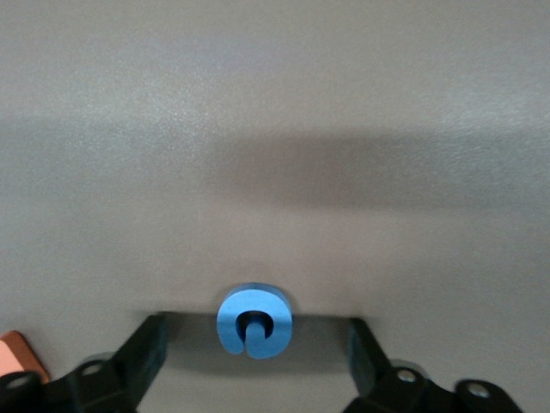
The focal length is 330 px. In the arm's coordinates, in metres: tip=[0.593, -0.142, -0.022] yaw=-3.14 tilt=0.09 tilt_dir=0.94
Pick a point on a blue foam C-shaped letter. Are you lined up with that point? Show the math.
Blue foam C-shaped letter: at (253, 321)
Where the gripper would land: (256, 336)
Offset right in the image ~ 0.001 m
Offset up in the image ~ 0.019 m
Image right, in the arm's axes = (cos(yaw), sin(yaw)) = (cos(-3.14), sin(-3.14)) = (-1.000, -0.002)
Image up, in the arm's axes = (-sin(yaw), cos(yaw)) = (0.002, -1.000)
Move = offset right * image right + offset up * image up = 0.001 * (-1.000, -0.002) + 0.019 * (0.002, -1.000) = (-0.001, -0.019) m
Target = tip + move = (0.593, -0.142) + (-0.001, -0.019) = (0.592, -0.161) m
Length of the move = sqrt((-0.001)**2 + (-0.019)**2) = 0.019 m
Lined up (within 0.02 m)? 0.019 < 0.02, so yes
